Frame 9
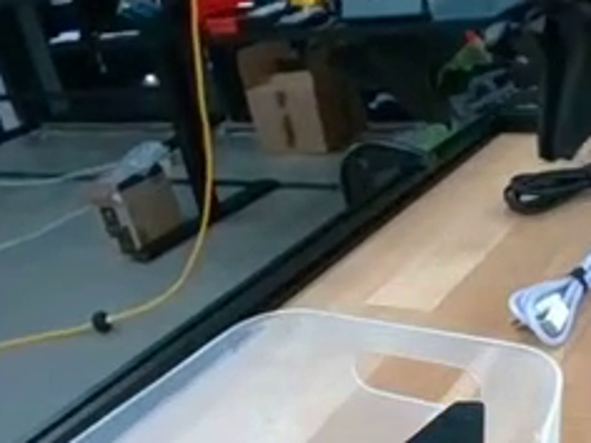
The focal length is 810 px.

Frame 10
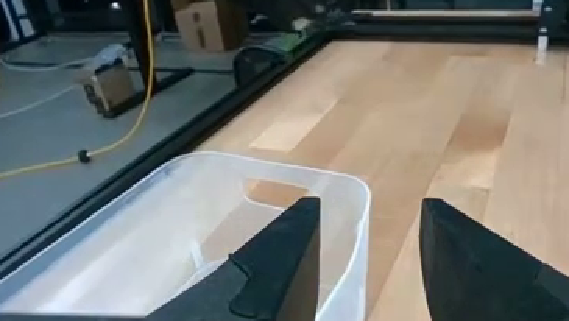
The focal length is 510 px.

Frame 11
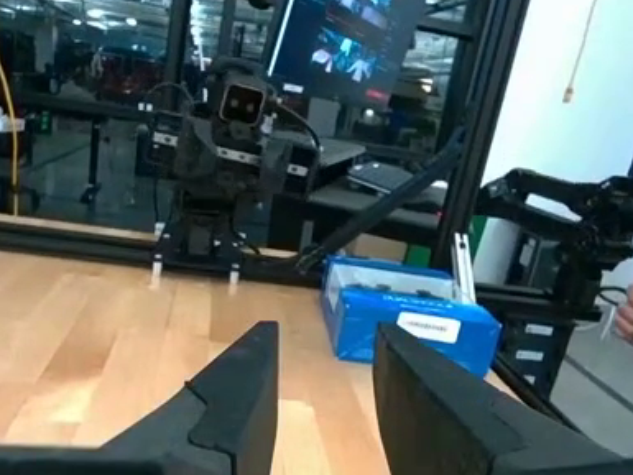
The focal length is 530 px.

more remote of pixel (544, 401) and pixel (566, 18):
pixel (566, 18)
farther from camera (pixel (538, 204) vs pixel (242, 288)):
pixel (538, 204)
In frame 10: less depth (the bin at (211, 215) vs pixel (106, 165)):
the bin at (211, 215)
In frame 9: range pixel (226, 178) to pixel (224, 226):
0.4 m
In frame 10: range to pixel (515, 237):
0.3 m
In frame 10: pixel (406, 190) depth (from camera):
0.4 m
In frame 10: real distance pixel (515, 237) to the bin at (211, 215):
0.2 m
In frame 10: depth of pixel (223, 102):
0.6 m
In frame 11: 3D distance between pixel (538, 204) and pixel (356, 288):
0.5 m
